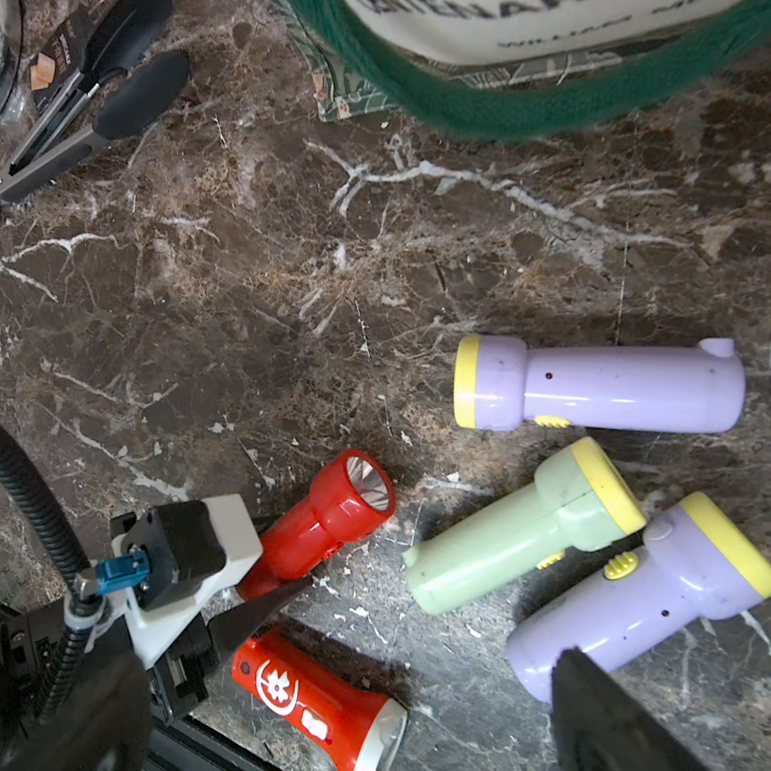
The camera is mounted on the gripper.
Operator: Which side of centre would the lilac flashlight at (631,388) appear on in a copy of this photo wrongly mirrored left-to-right twice, left or right?
A) left
B) right
Robot: B) right
Operator: To stack the lilac flashlight at (631,388) on top of the red flashlight at (349,501), which way across the picture must the lilac flashlight at (631,388) be moved, right or left?
A) left
B) right
Robot: A) left
